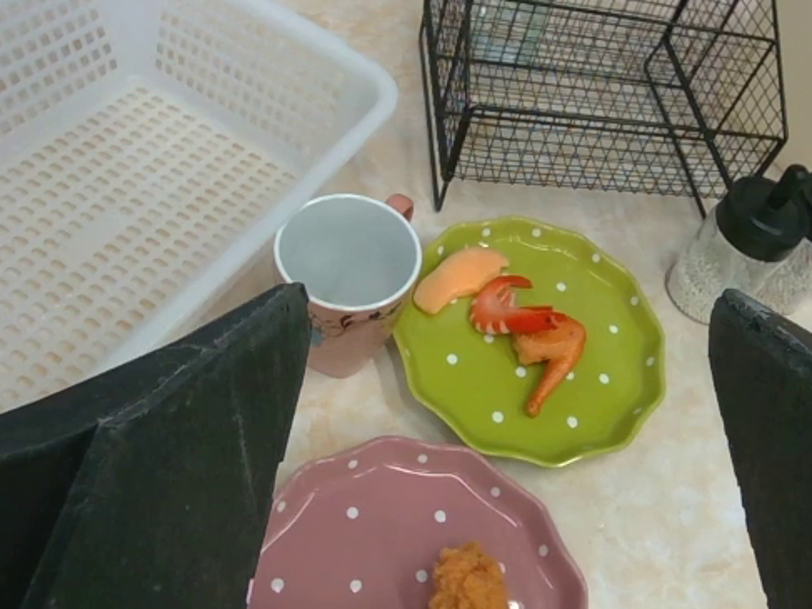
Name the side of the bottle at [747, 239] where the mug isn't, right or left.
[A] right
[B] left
A

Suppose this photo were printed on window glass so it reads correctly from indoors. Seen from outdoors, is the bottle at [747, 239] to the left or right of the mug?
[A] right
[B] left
B

